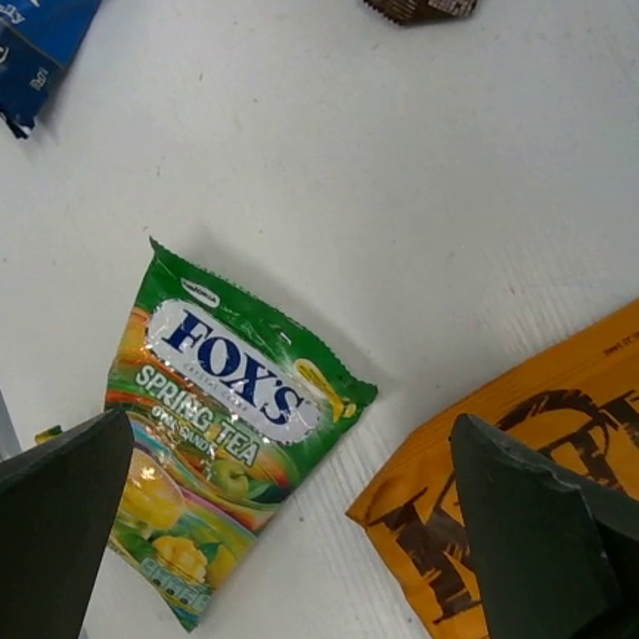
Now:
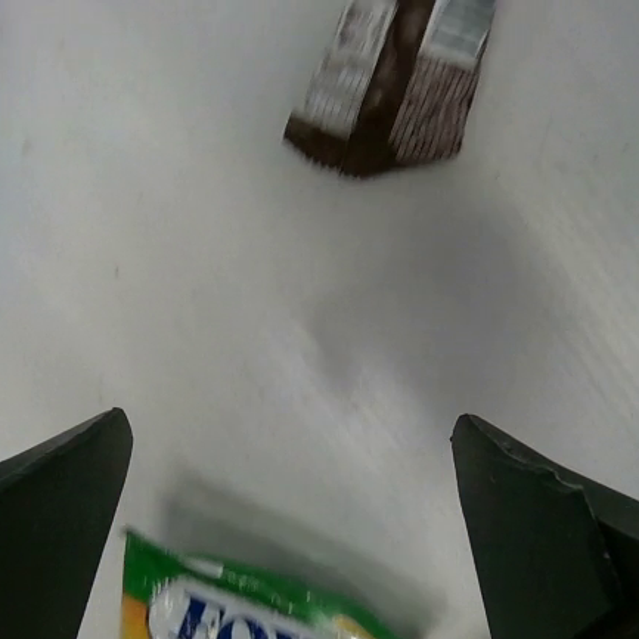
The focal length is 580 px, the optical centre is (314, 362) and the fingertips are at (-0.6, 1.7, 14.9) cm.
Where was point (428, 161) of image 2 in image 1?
[450, 13]
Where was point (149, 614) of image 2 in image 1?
[150, 321]
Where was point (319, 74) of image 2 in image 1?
out of view
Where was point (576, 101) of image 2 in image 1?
out of view
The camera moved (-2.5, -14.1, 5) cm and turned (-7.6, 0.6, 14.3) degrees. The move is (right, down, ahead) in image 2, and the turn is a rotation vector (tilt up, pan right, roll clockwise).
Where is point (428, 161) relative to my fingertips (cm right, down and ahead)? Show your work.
Same point in image 1: (450, 13)
Lens distortion: small
Without the rotation = (450, 13) rotated by (7.6, -0.6, -14.3) degrees = (348, -126)
Disparity in y = -126 - 161 = -287 px
Pixels from centre = -126 - 362 = -488 px
Depth = (focal length × move down - pixels from centre × move ahead) / disparity = (580 × (-14.1) - (-488) × 5) / (-287) = (-8178 - (-2440)) / (-287) = -5738 / (-287) = 20.0 cm
Right of the camera = (x - centre x) × depth / focal length = (428 - 314) × 20.0 / 580 = 3.9 cm
Down from the camera = (y - centre y) × depth / focal length = (161 - 362) × 20.0 / 580 = -6.9 cm
Offset = (right, down, depth) - fingertips = (3.9, -6.9, 20.0) - (-0.6, 1.7, 14.9) = (4.5, -8.6, 5.1) cm
Between the fingers? no
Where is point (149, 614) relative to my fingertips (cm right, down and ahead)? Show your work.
Same point in image 1: (150, 321)
Lens distortion: small
Without the rotation = (150, 321) rotated by (7.6, -0.6, -14.3) degrees = (126, 287)
Disparity in y = 287 - 614 = -327 px
Pixels from centre = 287 - 362 = -75 px
Depth = (focal length × move down - pixels from centre × move ahead) / disparity = (580 × (-14.1) - (-75) × 5) / (-327) = (-8178 - (-375)) / (-327) = -7803 / (-327) = 23.9 cm
Right of the camera ≈ -6.9 cm
Down from the camera ≈ 10.5 cm
Offset = (right, down, depth) - fingertips = (-6.9, 10.5, 23.9) - (-0.6, 1.7, 14.9) = (-6.3, 8.8, 9.0) cm
Between the fingers? no
